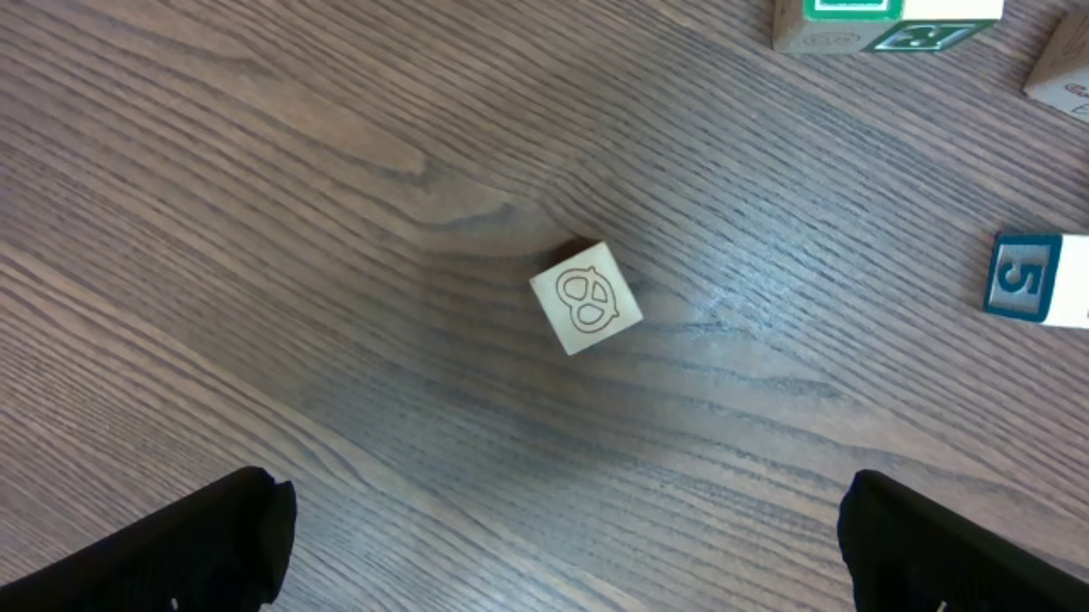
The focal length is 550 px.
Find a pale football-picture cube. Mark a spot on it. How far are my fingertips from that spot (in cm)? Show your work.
Where the fingertips would meet: pixel (540, 503), depth ≈ 9.5 cm
Pale football-picture cube: pixel (584, 294), depth ≈ 19.0 cm
Ahead = object depth - fingertip depth = 19.0 - 9.5 = 9.5 cm
Right of the fingertips ≈ 1.4 cm
Down from the fingertips ≈ -3.8 cm
Distance = √(ahead² + right² + down²) = √(9.5² + 1.4² + (-3.8)²) = 10.3 cm
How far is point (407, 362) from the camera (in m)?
0.23
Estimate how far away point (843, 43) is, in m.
0.19
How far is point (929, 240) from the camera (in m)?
0.21
